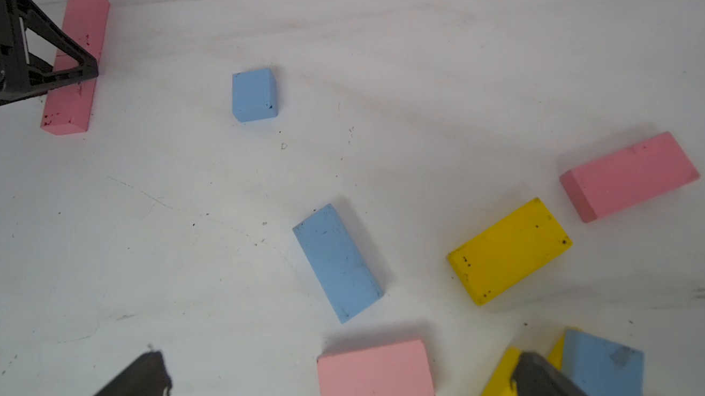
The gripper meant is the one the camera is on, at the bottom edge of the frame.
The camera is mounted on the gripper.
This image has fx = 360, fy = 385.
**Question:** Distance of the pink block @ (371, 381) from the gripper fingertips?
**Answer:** 113 mm

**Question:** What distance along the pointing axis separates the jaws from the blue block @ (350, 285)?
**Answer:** 97 mm

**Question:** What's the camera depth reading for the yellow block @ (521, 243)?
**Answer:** 201 mm

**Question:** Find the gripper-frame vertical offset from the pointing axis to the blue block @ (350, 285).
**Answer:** Down by 59 mm

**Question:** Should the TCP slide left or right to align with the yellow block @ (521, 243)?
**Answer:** Right

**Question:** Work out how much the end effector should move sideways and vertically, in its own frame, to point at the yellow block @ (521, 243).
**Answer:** Right by 103 mm, down by 35 mm

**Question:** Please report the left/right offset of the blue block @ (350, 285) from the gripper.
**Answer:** Right by 7 mm

